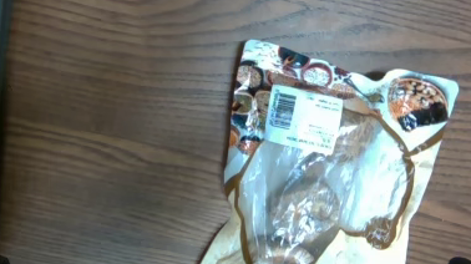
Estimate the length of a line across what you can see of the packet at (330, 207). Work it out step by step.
Real span: about 14.3 cm
Opposite edges: (225, 185), (408, 225)
Apparent span = sqrt((408 - 225)^2 + (225 - 185)^2) = 187 px
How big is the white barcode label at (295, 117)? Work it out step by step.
Real span: about 4.8 cm
Opposite edges: (268, 112), (337, 127)
Apparent span = sqrt((337 - 268)^2 + (127 - 112)^2) = 71 px
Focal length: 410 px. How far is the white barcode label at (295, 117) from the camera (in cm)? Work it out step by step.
Distance = focal length * real span / apparent span = 410 * 4.8 / 71 = 27.7 cm
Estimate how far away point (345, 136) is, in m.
0.28
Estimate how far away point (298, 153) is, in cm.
27.8
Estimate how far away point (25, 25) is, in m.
0.28
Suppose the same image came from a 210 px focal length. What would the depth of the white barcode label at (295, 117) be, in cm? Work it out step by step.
Distance = focal length * real span / apparent span = 210 * 4.8 / 71 = 14.2 cm
